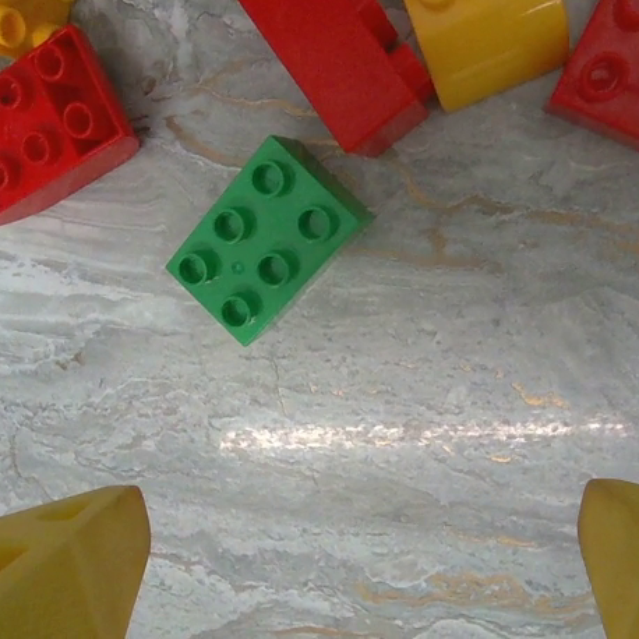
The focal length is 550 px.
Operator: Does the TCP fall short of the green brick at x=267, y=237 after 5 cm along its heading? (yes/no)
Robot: yes
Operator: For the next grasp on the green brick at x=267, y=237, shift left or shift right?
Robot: The answer is left.
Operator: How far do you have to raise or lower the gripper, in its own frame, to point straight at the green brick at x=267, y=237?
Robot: It's 2.7 cm up in the gripper's frame.
